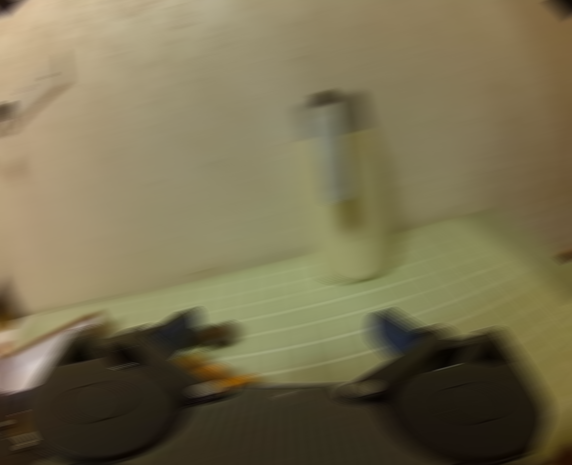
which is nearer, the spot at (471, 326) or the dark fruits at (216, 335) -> The spot at (471, 326) is closer to the camera.
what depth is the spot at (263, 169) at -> I'd say 44.9cm.
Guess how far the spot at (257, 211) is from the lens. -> 48.1cm, roughly.
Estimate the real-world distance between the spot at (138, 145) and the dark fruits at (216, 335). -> Looks like 35.6cm.
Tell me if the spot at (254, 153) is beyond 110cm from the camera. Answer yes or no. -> No.
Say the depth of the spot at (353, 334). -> Maybe 30.8cm.
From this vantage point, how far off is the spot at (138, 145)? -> About 40.7cm from the camera.
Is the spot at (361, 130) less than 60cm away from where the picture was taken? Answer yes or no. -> Yes.
